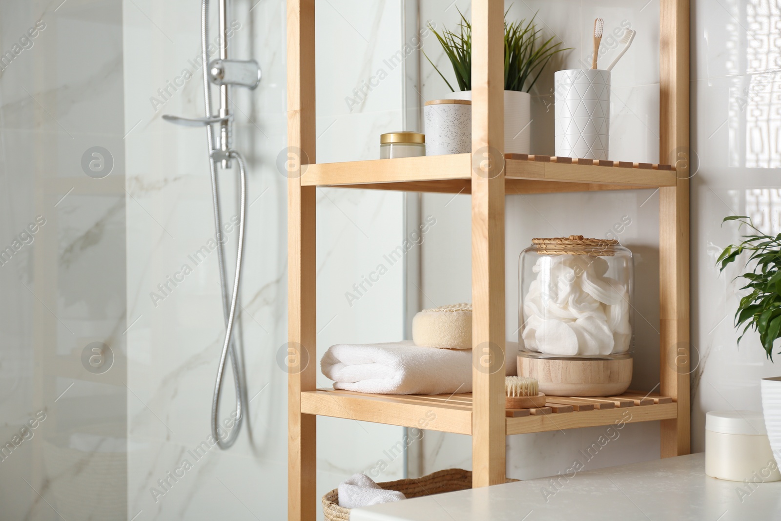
Operator: As seen in the photo, which lies farther from the camera: the speckled ceramic jar @ (447, 126) or the spot at (272, 177)? Answer in JSON.
Robot: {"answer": "spot at (272, 177)"}
Operator: At what distance from the camera does the toothbrush holder @ (582, 113) appear? Give it in m. Answer in JSON.
Robot: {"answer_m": 1.63}
Operator: Quick check: how far is the wicker jar lid @ (576, 246) from the spot at (355, 308)? Give it in m. Answer in JSON.
Robot: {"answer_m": 0.55}
Operator: From where the camera stands, is the glass jar with cotton pads @ (576, 316) or the spot at (155, 152) closer? Answer in JSON.
Robot: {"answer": "glass jar with cotton pads @ (576, 316)"}
Operator: How far is the wicker jar lid @ (576, 246) from me, looking through this camera? Give it in m. Answer in JSON.
Robot: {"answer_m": 1.60}
Operator: I'm checking: the spot at (355, 308) further than 1 m from the camera? Answer in JSON.
Robot: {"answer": true}
Operator: Is distance camera to the spot at (162, 27) smaller than 0.9 m? Answer in JSON.
Robot: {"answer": false}
Operator: How far would I have to move to get from the spot at (162, 27) to the glass jar with cotton pads @ (576, 316) in a straight line? Give it in m. Answer in JSON.
Robot: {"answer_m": 0.90}
